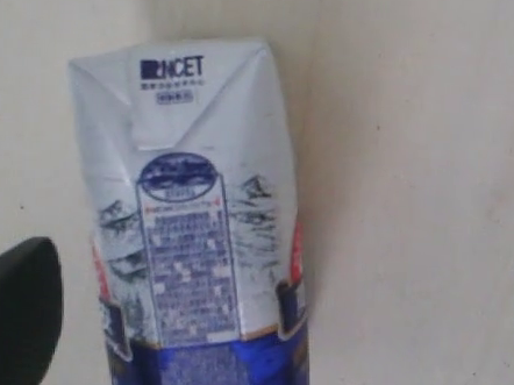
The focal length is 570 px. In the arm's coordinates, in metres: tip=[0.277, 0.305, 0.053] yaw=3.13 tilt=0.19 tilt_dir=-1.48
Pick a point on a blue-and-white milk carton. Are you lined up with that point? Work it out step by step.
Blue-and-white milk carton: pixel (190, 268)
Where the gripper would land: (297, 255)
Gap right in the picture ≈ -0.023 m
Gap up in the picture ≈ 0.000 m
Picture right, in the arm's axes = (cos(yaw), sin(yaw)) = (cos(3.13), sin(3.13)) = (-1.000, 0.012)
Picture up, in the arm's axes = (-sin(yaw), cos(yaw)) = (-0.012, -1.000)
Move = gap right × picture right + gap up × picture up = -0.023 × (-1.000, 0.012) + 0.000 × (-0.012, -1.000) = (0.023, 0.000) m
Goal = tip + move = (0.277, 0.305) + (0.023, 0.000) = (0.300, 0.305) m
Length of the move = √(0.023² + 0.000²) = 0.023 m
Lined up (within 0.02 m)? 0.023 ≥ 0.02, so no
